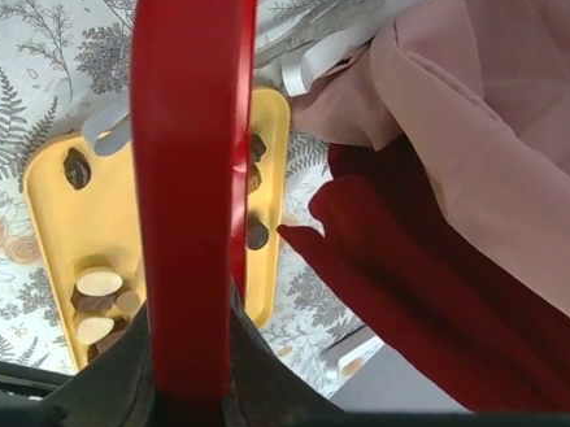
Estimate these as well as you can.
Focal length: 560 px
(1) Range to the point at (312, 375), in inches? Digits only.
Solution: 31.9
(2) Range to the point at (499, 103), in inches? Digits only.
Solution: 18.8
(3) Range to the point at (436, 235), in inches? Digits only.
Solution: 16.6
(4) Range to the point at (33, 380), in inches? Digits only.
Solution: 19.8
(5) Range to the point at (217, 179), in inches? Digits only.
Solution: 2.6
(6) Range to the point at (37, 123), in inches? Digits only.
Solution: 14.3
